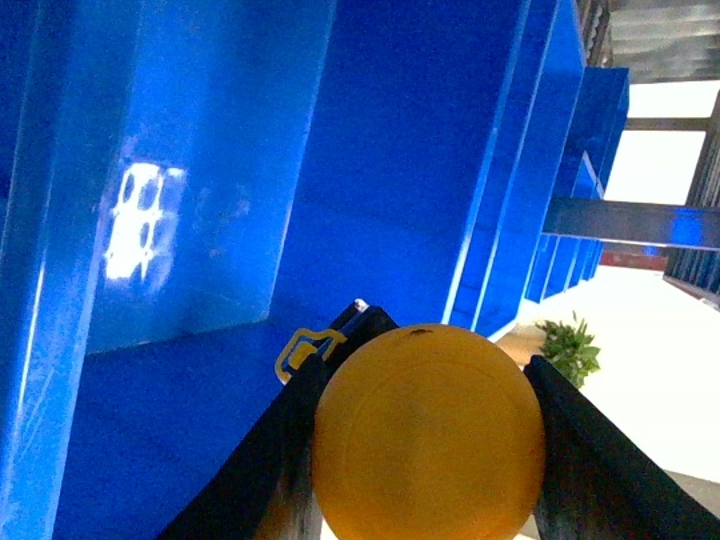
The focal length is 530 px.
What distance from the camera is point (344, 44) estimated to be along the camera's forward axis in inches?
17.35

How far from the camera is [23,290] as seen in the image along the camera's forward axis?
0.12m

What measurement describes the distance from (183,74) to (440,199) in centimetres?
20.4

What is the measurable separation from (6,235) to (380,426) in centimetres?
9.4

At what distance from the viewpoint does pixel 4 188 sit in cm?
13.0

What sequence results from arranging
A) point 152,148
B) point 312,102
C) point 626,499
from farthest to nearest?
1. point 312,102
2. point 152,148
3. point 626,499

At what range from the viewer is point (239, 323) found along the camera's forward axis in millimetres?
438

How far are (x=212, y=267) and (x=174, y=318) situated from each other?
0.05m

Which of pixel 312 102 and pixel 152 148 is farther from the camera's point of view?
pixel 312 102

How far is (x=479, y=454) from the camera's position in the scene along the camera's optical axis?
0.264 feet

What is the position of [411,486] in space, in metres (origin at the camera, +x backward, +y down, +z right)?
(-0.079, 0.032, 0.008)

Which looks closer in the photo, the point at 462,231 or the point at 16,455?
the point at 16,455

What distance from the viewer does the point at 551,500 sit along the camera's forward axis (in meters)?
0.08

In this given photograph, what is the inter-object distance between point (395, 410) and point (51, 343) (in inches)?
3.45

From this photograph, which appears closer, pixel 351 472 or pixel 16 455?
pixel 351 472

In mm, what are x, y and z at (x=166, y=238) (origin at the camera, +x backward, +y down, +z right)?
(-357, -21, -129)

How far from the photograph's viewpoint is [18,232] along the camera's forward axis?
11.6 centimetres

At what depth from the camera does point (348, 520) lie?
0.260 ft

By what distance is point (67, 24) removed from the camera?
0.352ft

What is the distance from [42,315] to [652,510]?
12.1 centimetres

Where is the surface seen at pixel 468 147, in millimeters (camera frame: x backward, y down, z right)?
(-403, -94, 83)

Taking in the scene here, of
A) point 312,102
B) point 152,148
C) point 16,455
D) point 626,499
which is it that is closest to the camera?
point 626,499

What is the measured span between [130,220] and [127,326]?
0.07 metres
